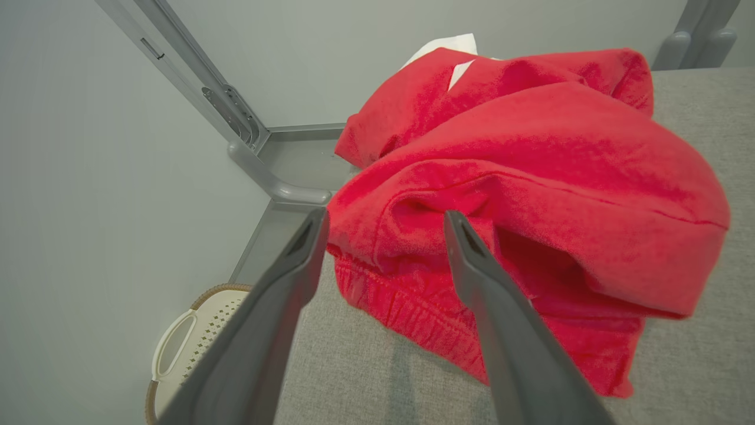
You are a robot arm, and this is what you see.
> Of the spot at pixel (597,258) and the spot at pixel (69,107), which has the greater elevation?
The spot at pixel (69,107).
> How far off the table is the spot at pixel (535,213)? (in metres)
0.102 m.
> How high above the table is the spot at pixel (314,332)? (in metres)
0.000 m.
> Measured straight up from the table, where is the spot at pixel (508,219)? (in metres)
0.099 m.
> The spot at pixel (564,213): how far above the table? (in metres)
0.099 m.
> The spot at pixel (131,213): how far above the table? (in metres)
0.000 m.
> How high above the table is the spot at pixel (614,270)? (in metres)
0.085 m.
